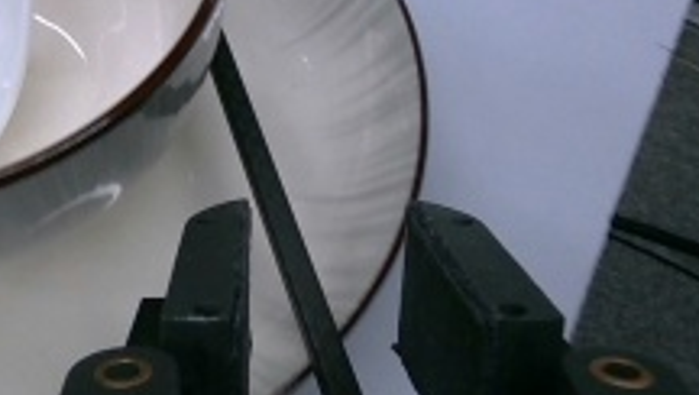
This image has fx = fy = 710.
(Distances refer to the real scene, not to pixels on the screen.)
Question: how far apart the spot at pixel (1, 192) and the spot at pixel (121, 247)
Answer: 2.7 in

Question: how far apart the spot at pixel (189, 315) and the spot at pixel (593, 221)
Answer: 5.5 in

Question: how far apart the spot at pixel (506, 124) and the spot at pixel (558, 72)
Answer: 1.0 in

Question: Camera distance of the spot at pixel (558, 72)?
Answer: 8.2 in

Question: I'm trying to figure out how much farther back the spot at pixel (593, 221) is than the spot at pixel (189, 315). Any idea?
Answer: 4.6 in

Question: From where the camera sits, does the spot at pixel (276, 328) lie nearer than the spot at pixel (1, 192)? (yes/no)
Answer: No

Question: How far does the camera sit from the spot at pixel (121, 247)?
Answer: 6.2 in

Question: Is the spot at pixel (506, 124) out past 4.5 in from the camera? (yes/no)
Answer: Yes

